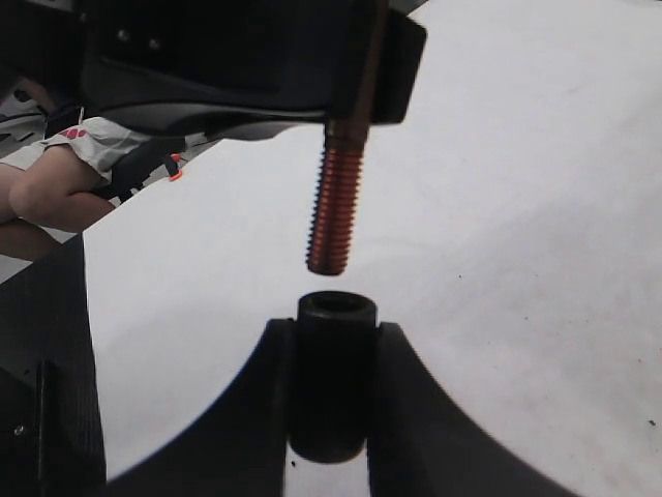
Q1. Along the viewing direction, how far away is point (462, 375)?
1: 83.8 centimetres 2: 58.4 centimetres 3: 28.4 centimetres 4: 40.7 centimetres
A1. 3

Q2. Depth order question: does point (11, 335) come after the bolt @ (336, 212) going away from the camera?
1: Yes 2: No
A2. 1

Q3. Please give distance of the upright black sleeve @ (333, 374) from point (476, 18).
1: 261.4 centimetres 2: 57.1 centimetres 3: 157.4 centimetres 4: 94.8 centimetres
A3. 2

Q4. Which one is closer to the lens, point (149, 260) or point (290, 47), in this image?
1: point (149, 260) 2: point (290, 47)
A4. 2

